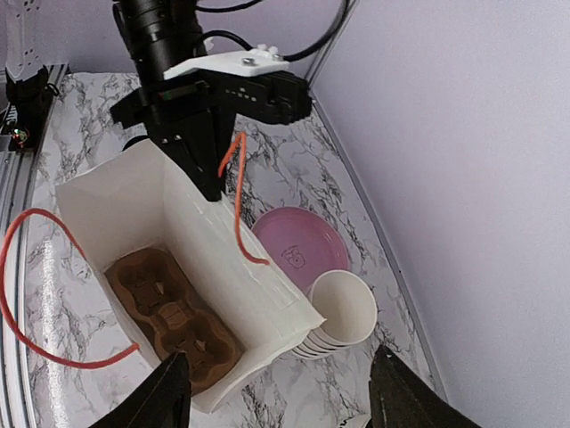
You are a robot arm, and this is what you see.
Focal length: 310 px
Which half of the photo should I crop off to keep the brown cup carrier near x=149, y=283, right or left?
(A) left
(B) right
B
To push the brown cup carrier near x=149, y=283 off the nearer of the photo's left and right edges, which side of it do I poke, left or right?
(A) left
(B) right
B
